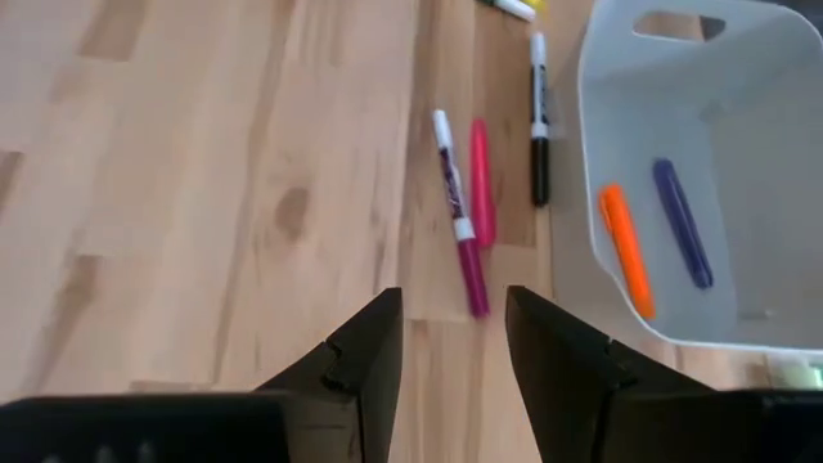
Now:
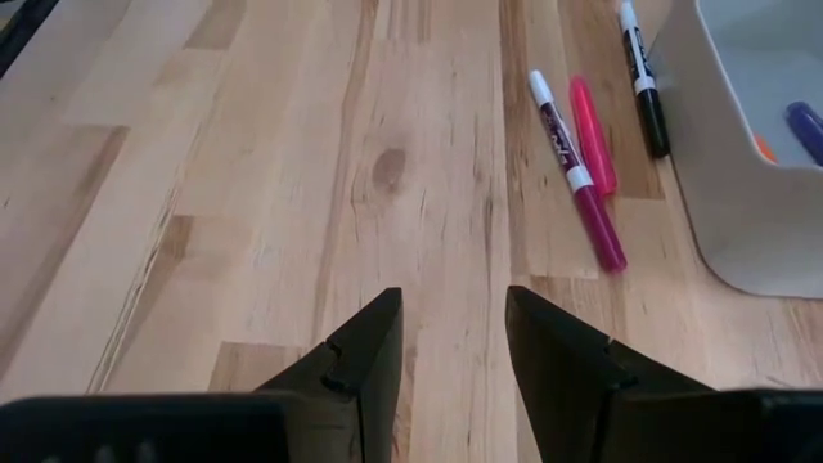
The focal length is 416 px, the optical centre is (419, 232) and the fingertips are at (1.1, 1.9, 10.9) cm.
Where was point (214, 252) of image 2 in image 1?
[121, 294]
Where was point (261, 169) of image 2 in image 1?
[166, 208]
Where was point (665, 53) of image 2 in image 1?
[560, 102]
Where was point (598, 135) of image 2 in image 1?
[486, 186]
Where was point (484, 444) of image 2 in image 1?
out of view
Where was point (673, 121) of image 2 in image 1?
[555, 174]
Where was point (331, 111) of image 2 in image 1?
[237, 144]
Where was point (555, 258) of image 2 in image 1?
[433, 304]
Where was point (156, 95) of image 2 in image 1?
[54, 116]
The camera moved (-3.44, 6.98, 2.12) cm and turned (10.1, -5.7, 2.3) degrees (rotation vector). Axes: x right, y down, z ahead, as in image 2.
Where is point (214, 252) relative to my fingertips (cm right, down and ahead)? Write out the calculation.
In image 1: (121, 294)
Lens distortion: small
Corrected for the turn = (121, 294) rotated by (-10.1, 5.7, -2.3) degrees = (172, 376)
Disparity in y = 376 - 252 = 124 px
Pixels from centre = 376 - 232 = 144 px
Depth = (focal length · move down - pixels from centre · move ahead) / disparity = (416 · 6.98 - 144 · 2.12) / 124 = (2903.68 - 305.28) / 124 = 2598.4 / 124 = 21.0 cm
Right of the camera ≈ -10.5 cm
Down from the camera ≈ 1.0 cm
Offset = (right, down, depth) - fingertips = (-10.5, 1.0, 21.0) - (1.1, 1.9, 10.9) = (-11.6, -0.9, 10.1) cm
Between the fingers? no
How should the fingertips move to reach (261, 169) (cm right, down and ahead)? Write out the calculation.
In image 1: (166, 208)
Lens distortion: small
Corrected for the turn = (166, 208) rotated by (-10.1, 5.7, -2.3) degrees = (219, 290)
Disparity in y = 290 - 169 = 121 px
Pixels from centre = 290 - 232 = 58 px
Depth = (focal length · move down - pixels from centre · move ahead) / disparity = (416 · 6.98 - 58 · 2.12) / 121 = (2903.68 - 122.96) / 121 = 2780.72 / 121 = 23.0 cm
Right of the camera = (x - centre x) · depth / focal length = (261 - 419) · 23.0 / 416 = -8.7 cm
Down from the camera = (y - centre y) · depth / focal length = (169 - 232) · 23.0 / 416 = -3.5 cm
Offset = (right, down, depth) - fingertips = (-8.7, -3.5, 23.0) - (1.1, 1.9, 10.9) = (-9.8, -5.4, 12.1) cm
Between the fingers? no
